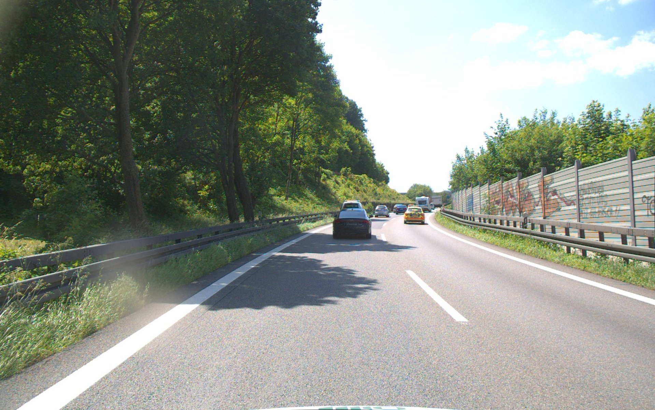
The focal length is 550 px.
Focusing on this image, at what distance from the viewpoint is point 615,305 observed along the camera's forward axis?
30.0ft

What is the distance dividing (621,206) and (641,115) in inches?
303

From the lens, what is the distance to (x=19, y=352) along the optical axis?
203 inches

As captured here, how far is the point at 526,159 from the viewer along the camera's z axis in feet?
101

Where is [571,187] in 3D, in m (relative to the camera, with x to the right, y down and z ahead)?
(9.34, -0.54, 21.56)

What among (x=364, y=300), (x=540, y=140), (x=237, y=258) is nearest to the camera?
(x=364, y=300)

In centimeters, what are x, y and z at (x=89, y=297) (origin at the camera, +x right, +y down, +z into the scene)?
(-313, 118, 709)

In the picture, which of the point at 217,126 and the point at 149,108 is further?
the point at 217,126

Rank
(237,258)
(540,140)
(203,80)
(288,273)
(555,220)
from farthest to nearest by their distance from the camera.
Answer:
(540,140) → (203,80) → (555,220) → (237,258) → (288,273)

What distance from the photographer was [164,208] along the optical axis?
37490 millimetres

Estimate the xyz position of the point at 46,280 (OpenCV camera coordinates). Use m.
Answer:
(-3.40, 0.89, 6.53)

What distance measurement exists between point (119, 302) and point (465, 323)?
4760mm

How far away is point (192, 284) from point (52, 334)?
4.74m

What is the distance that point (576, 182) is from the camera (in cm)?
2108

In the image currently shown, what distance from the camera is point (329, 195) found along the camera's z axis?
79409 mm

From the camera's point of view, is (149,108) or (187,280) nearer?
(187,280)

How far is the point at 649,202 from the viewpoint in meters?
16.0

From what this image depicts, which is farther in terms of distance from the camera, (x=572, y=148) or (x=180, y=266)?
(x=572, y=148)

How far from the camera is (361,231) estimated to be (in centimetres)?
2540

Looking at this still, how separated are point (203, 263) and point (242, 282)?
5.87 feet

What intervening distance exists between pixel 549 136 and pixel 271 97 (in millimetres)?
16432

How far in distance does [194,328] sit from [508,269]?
9946 millimetres

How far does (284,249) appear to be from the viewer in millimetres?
19857
